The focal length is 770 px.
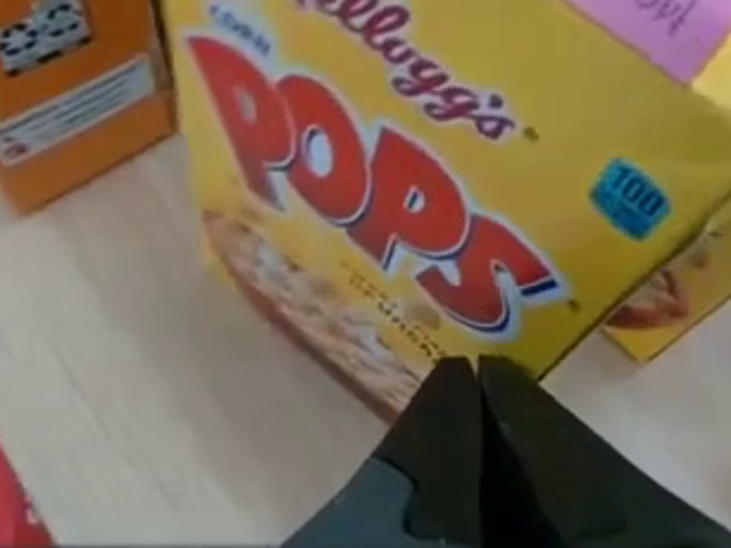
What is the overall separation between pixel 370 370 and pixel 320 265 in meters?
0.030

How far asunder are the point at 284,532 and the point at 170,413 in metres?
0.035

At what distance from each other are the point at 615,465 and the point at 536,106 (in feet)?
0.115

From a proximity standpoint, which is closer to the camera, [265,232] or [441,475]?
[441,475]

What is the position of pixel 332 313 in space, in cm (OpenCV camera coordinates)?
(-0.6, 0.7, 14.4)

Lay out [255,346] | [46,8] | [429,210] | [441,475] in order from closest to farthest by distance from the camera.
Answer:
1. [441,475]
2. [429,210]
3. [46,8]
4. [255,346]

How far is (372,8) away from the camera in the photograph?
0.079 metres

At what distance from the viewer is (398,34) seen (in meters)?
0.079

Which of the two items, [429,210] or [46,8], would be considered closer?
[429,210]

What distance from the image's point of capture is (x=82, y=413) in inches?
6.39

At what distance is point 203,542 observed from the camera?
6.04 inches

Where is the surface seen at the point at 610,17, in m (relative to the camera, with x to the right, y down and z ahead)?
(0.020, -0.021, 0.062)

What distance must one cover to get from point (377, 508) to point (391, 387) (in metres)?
0.087

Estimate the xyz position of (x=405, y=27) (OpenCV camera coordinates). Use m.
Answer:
(0.004, -0.025, 0.078)

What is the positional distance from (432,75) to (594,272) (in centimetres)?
2.9

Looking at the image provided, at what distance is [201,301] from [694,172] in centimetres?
12.8

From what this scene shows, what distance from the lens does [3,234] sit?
0.584 feet

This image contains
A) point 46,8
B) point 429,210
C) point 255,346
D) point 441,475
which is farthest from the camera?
point 255,346

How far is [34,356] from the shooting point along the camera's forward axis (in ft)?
0.547

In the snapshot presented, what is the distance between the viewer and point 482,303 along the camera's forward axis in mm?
106

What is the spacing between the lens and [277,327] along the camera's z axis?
0.570 feet

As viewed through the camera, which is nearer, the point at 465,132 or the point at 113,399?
the point at 465,132

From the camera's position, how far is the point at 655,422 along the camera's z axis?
0.577 ft
